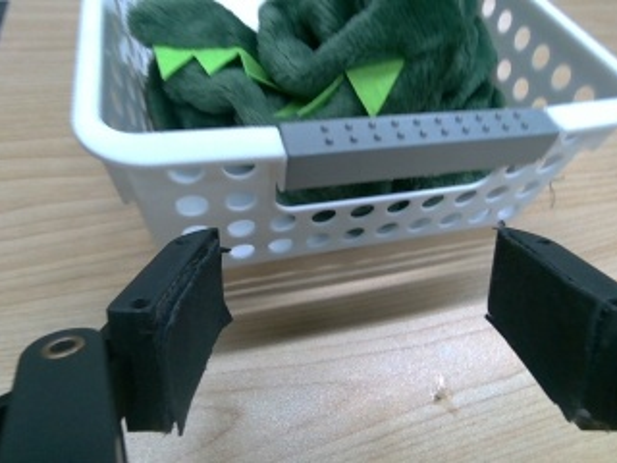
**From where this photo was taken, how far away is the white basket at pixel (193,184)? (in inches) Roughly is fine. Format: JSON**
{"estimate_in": 4}

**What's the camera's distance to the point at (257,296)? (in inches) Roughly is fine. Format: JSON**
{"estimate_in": 6}

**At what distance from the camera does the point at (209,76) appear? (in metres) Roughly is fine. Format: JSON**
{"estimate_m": 0.16}

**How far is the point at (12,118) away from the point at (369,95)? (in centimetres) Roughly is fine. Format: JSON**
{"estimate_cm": 18}

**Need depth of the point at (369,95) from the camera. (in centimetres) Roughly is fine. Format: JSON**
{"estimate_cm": 12}

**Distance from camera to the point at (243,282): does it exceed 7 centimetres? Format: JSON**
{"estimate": true}

